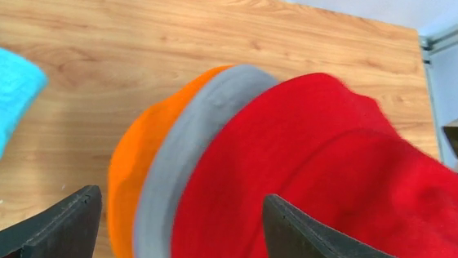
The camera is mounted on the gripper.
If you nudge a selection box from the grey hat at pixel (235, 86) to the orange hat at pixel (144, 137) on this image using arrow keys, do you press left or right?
Left.
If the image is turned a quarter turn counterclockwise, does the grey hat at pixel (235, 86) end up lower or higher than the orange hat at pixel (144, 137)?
Higher.
